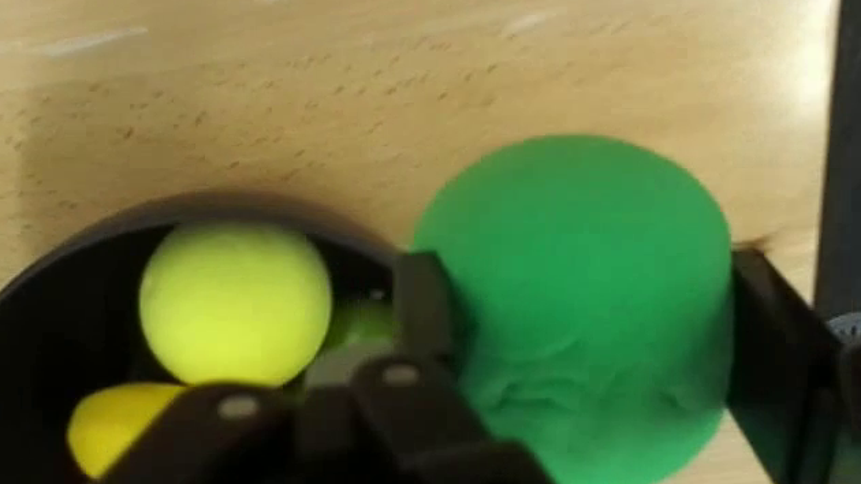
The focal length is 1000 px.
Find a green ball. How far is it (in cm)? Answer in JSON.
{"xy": [578, 238], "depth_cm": 15.2}
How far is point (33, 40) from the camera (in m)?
0.330
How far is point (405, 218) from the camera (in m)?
0.370
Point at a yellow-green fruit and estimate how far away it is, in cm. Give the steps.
Pixel: (233, 290)
Endpoints: (139, 300), (330, 307)
Span in pixels = √((330 - 139)² + (307 - 300)²) = 191 px
Physical span ≈ 6.4 cm
Depth = focal length · physical span / span in pixels = 1000 · 6.4 / 191 = 33.5 cm
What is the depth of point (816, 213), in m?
0.384
